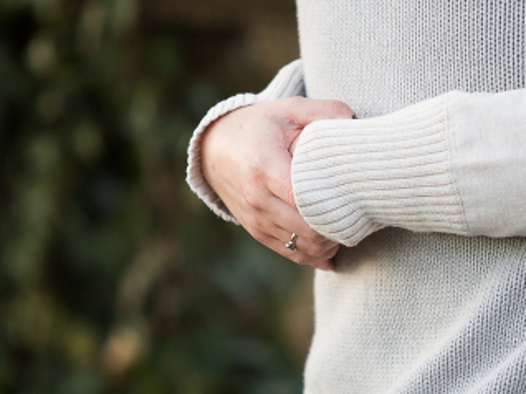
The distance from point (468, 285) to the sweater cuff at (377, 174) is 95 mm.
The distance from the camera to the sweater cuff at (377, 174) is 1046 mm.
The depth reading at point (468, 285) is 1070 mm.
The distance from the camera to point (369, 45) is 1095 mm.
